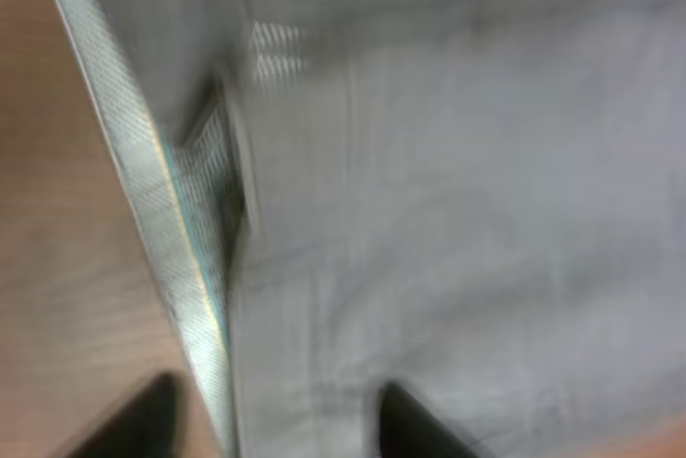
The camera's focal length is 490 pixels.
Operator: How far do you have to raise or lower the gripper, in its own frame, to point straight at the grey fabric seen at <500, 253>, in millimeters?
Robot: Down: 50 mm
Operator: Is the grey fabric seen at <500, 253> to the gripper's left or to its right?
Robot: Right
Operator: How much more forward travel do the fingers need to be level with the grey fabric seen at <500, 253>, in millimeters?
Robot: 147 mm
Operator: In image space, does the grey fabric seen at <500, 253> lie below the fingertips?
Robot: No
